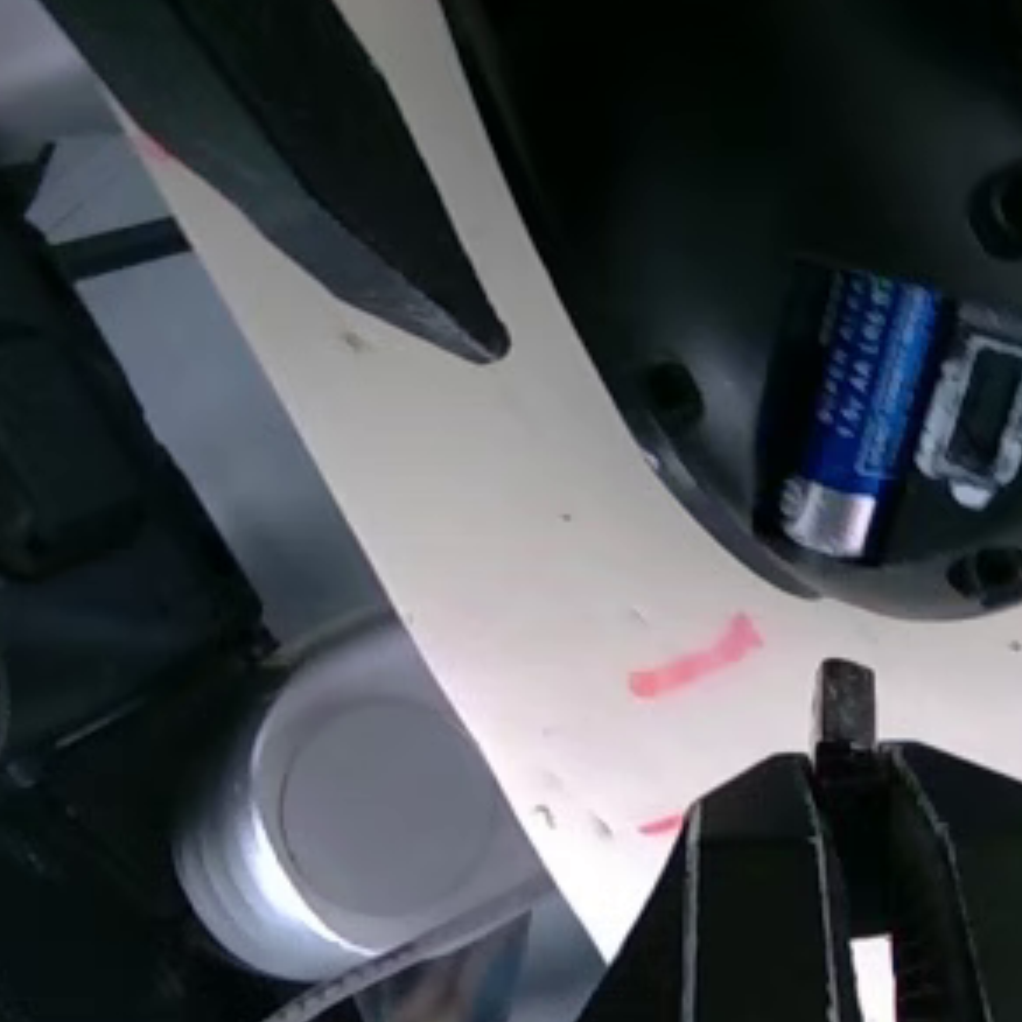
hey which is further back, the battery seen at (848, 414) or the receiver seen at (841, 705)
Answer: The battery.
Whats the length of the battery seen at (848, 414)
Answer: 3.1cm.
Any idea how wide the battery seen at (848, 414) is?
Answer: 1.0cm.
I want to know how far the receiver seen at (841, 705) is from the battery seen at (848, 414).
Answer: 5.3cm.
